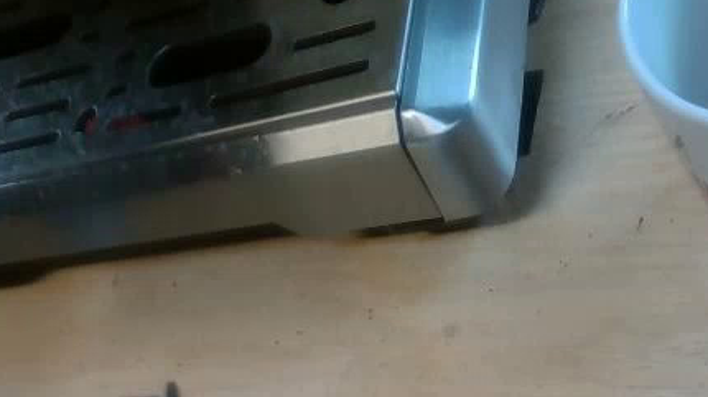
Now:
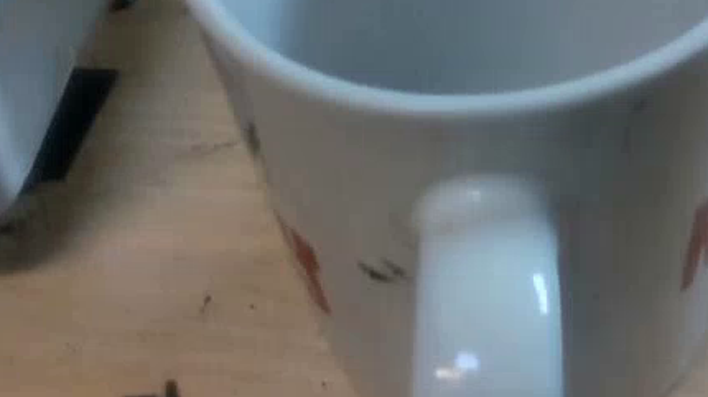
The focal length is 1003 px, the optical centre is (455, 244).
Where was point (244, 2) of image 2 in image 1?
[658, 58]
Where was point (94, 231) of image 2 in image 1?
[556, 186]
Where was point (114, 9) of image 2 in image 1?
[530, 23]
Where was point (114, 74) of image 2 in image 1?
[541, 73]
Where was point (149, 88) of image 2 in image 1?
[565, 78]
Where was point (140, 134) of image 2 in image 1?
[568, 113]
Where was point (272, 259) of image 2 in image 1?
[677, 186]
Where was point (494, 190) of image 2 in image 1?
out of view
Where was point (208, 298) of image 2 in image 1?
[641, 219]
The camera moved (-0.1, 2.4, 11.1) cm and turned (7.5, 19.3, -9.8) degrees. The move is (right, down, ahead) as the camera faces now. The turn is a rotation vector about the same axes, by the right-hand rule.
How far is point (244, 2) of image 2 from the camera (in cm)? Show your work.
In image 1: (658, 58)
Lens distortion: small
With the camera's turn undone = (658, 58) rotated by (-7.5, -19.3, 9.8) degrees = (334, 201)
Disparity in y = 201 - 2 = 199 px
Pixels from centre = 201 - 244 = -43 px
Depth = (focal length * move down - pixels from centre * move ahead) / disparity = (1003 * 2.4 - (-43) * 11.1) / 199 = (2407.2 - (-477.3)) / 199 = 2884.5 / 199 = 14.5 cm
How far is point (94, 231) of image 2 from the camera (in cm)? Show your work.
In image 1: (556, 186)
Lens distortion: small
With the camera's turn undone = (556, 186) rotated by (-7.5, -19.3, 9.8) degrees = (212, 307)
Disparity in x = 212 - 94 = 118 px
Pixels from centre = 212 - 455 = -243 px
Depth = (focal length * move right - pixels from centre * move ahead) / disparity = (1003 * (-0.1) - (-243) * 11.1) / 118 = (-100.3 - (-2697.3)) / 118 = 2597 / 118 = 22.0 cm
